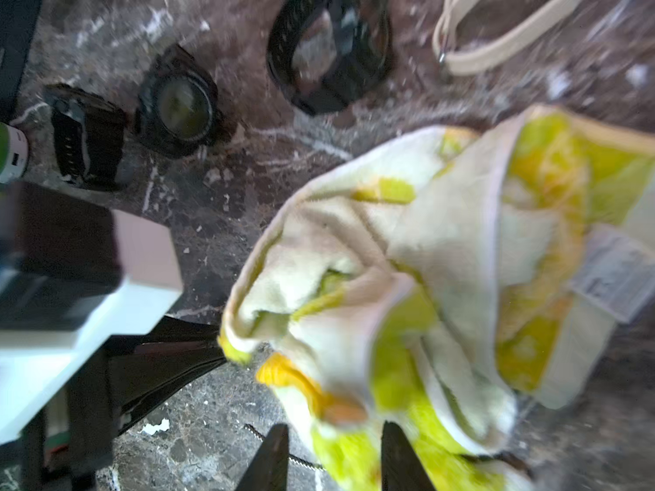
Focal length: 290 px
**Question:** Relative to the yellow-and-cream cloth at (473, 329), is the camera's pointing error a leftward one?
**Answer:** yes

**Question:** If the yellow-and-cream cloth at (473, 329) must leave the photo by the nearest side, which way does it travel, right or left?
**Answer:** right

